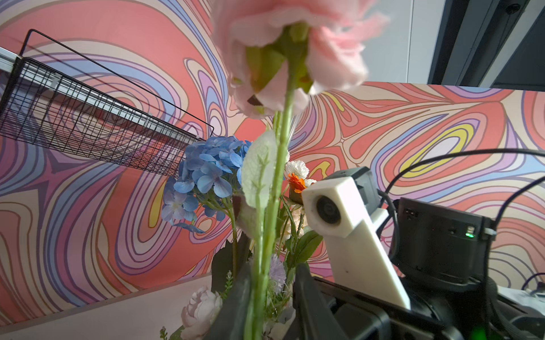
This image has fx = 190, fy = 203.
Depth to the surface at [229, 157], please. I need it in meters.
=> Roughly 0.247 meters
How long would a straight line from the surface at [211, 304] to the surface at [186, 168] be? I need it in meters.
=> Roughly 0.160 meters
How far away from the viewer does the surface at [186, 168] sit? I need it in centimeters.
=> Roughly 25.5 centimeters
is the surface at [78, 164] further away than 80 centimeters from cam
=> Nope
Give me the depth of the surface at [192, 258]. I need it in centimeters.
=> Roughly 71.5 centimeters
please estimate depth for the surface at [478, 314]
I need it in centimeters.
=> Roughly 15.2 centimeters
